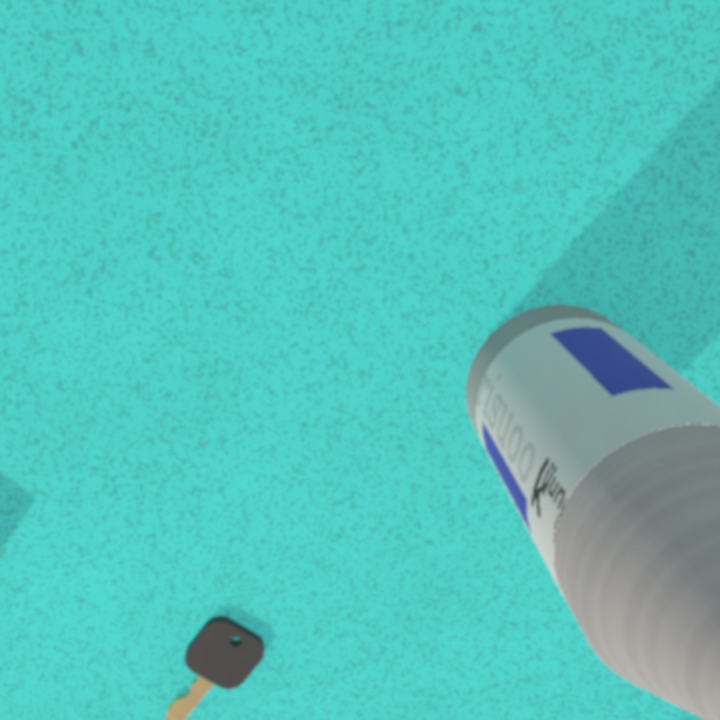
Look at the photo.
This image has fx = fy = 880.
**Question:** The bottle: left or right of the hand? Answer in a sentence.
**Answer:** The lateral correction needed for the bottle is to the right.

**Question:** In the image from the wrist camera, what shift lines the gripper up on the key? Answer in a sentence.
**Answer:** Pointing the fingers straight at the key calls for a shift of 3.9 cm left and 14.8 cm down.

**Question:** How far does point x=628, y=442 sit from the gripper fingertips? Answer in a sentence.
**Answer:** The gap from the gripper tips to point x=628, y=442 is around 9.8 cm.

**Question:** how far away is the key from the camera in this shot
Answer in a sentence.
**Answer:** In this image, the depth of the key is roughly 30.4 cm.

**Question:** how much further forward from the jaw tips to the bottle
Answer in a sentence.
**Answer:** Counting only the direction the gripper points, the bottle is ahead of the jaw tips by 4.8 cm.

